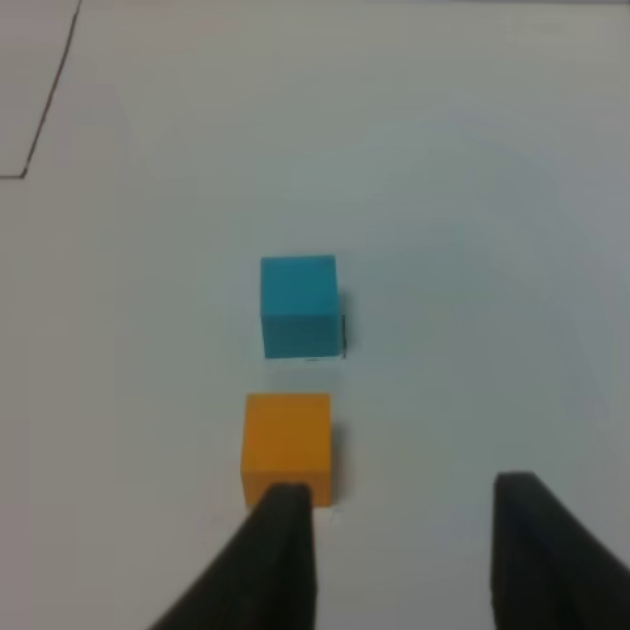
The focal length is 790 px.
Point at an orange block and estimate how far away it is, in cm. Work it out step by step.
Position in the image: (285, 425)
Edges: (243, 450), (331, 450)
Apparent size = 331 − 243 = 88 px
True size ≈ 3.9 cm
Depth = focal length × true size ÷ apparent size = 790 × 3.9 ÷ 88 = 35.0 cm
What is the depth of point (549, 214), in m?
0.510
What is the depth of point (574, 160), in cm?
54.5
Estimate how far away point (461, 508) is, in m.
0.377
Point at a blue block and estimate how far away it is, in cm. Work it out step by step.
Position in the image: (301, 301)
Edges: (299, 256), (302, 356)
Apparent size = √((302 − 299)² + (356 − 256)²) = 100 px
True size ≈ 5.3 cm
Depth = focal length × true size ÷ apparent size = 790 × 5.3 ÷ 100 = 41.9 cm
